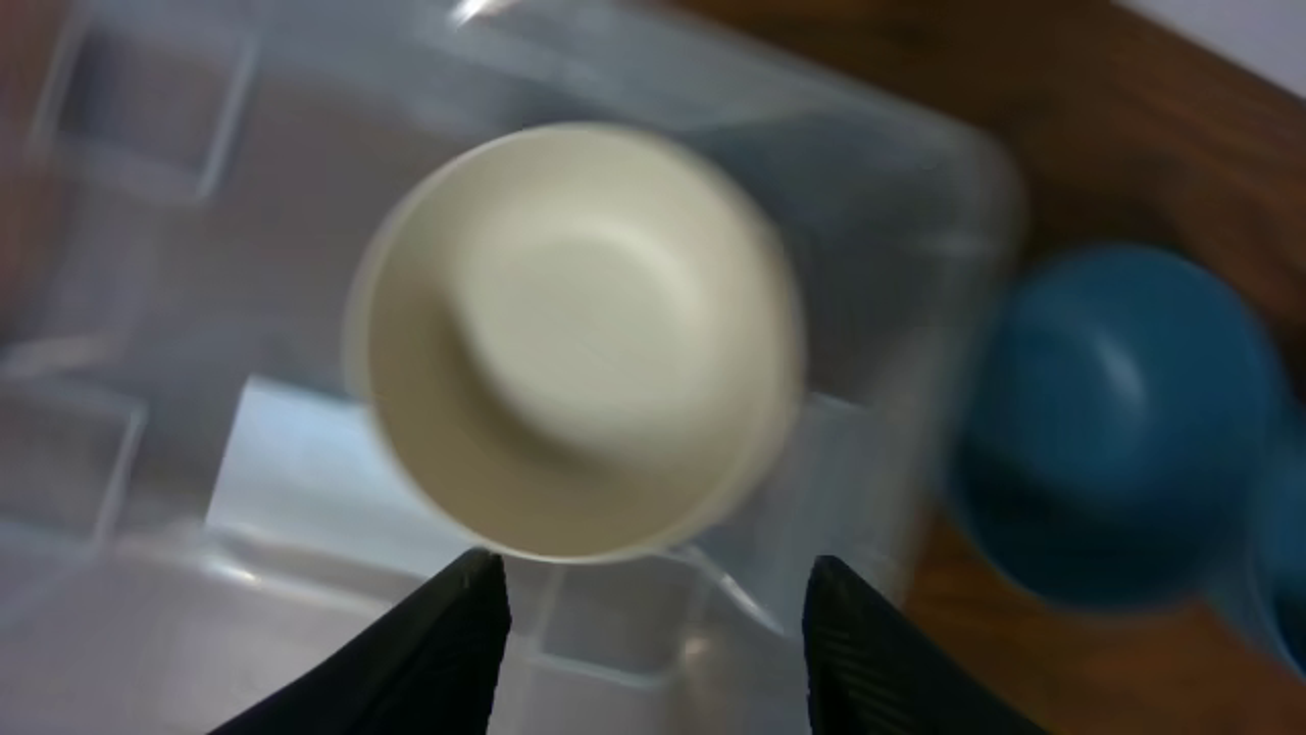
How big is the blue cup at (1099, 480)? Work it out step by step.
Physical span: about 18.3 cm
Endpoints: (1053, 603), (1183, 259)
Span in pixels = sqrt((1183 - 1053)^2 + (603 - 259)^2) = 368 px
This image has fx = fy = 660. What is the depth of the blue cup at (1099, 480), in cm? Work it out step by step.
Depth = focal length * physical span / span in pixels = 660 * 18.3 / 368 = 32.8 cm
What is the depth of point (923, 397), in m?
0.34
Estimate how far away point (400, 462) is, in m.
0.23
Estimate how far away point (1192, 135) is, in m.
0.35
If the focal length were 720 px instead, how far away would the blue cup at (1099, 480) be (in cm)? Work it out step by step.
Depth = focal length * physical span / span in pixels = 720 * 18.3 / 368 = 35.8 cm
